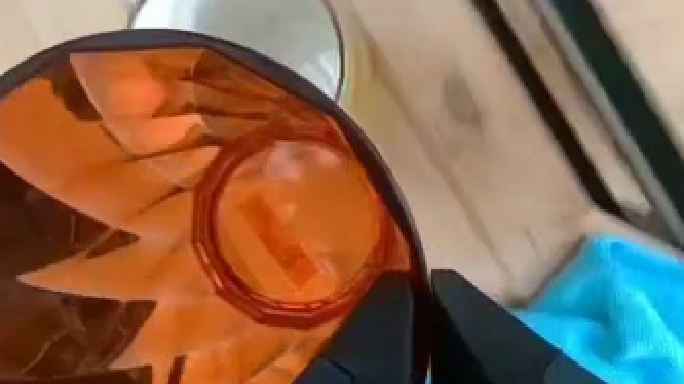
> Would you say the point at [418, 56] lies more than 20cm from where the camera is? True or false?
true
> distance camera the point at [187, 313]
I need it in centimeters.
13.0cm
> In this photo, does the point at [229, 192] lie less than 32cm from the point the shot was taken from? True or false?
true
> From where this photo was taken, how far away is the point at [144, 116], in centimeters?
12.3cm
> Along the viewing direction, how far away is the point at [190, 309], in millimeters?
131mm
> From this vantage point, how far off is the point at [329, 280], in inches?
5.0in
